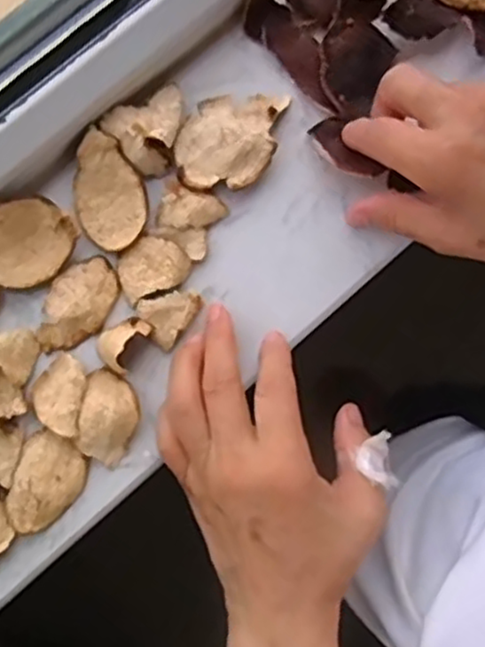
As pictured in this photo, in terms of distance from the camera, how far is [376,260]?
15.15 inches

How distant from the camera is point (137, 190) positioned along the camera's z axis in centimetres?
37.0

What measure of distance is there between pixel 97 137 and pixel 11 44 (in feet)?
0.20

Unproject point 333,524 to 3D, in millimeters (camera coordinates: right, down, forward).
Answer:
(41, 92, 330)

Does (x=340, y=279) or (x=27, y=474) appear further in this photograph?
(x=340, y=279)

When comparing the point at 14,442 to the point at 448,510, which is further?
the point at 448,510

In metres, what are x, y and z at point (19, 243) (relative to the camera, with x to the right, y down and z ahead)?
(-0.117, -0.042, 0.365)

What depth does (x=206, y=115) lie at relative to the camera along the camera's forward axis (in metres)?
0.38

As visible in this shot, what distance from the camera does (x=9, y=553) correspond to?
1.150 ft

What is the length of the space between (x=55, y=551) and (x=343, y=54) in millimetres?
300

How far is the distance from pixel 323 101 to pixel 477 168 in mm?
104

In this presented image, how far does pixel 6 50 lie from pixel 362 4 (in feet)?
0.61

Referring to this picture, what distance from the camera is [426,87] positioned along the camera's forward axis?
0.34 m

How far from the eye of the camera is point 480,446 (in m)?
0.41

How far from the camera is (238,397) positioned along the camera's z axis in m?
0.34

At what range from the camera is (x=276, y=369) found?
346 mm

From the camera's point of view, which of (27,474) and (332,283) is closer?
(27,474)

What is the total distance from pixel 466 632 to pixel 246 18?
315 millimetres

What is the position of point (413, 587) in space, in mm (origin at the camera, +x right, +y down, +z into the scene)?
(88, 137, 376)

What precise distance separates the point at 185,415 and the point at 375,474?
93 millimetres

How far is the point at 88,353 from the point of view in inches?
14.37
